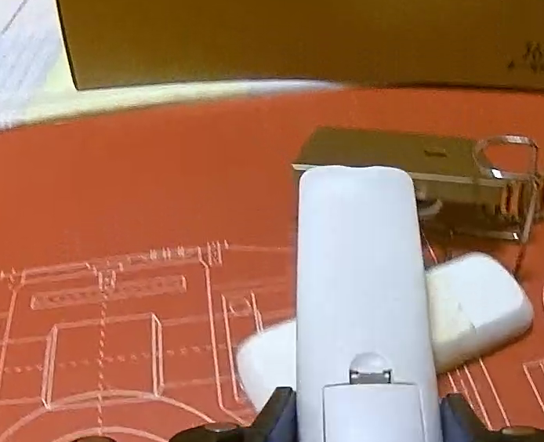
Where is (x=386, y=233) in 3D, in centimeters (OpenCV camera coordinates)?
(3.4, 0.4, 17.4)

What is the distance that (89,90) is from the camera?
0.372 m

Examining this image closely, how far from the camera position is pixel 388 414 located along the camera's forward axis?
134 millimetres

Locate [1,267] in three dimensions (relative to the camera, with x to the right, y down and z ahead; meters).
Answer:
(-0.130, 0.020, 0.257)

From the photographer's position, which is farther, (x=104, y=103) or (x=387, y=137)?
(x=104, y=103)

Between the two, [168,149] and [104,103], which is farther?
[104,103]

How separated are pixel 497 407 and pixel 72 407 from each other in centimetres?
15.5

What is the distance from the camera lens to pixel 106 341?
223 mm

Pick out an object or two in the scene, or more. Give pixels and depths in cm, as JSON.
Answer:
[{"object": "white remote", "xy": [368, 343], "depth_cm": 15.0}]

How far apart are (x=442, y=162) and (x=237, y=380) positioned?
0.128 m

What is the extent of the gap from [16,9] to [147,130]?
0.290 m

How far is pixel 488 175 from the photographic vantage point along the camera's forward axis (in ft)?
0.760

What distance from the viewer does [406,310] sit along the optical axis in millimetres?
156

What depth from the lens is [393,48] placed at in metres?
0.344

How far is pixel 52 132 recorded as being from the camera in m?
0.341

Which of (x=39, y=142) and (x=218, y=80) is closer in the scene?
(x=39, y=142)

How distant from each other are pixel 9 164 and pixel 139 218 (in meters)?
0.105

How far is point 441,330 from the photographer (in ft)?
0.643
